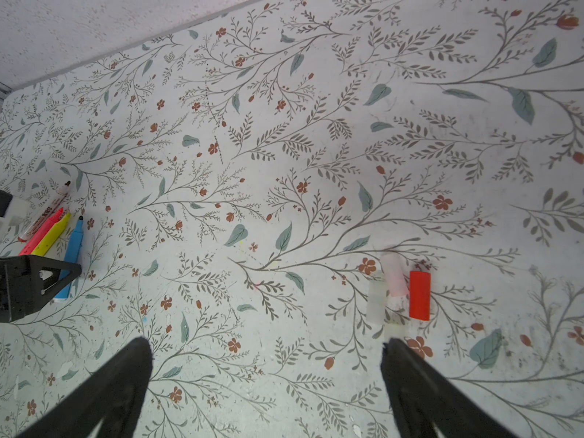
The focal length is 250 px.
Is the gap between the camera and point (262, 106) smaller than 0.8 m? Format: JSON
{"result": true}

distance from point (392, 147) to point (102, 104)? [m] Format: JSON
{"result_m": 0.502}

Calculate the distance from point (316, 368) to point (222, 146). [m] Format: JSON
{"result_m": 0.273}

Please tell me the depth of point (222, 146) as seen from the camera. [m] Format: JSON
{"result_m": 0.329}

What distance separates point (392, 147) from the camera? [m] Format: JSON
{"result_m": 0.273}

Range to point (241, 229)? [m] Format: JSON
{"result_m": 0.296}

